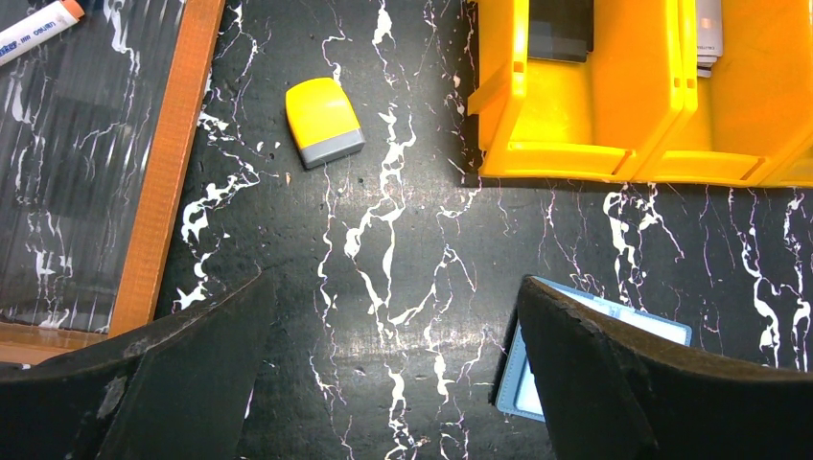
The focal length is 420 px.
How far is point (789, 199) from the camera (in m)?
0.383
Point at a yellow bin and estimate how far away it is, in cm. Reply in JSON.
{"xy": [577, 119], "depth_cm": 33.6}
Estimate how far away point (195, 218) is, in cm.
27.4
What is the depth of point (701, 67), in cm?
36.0
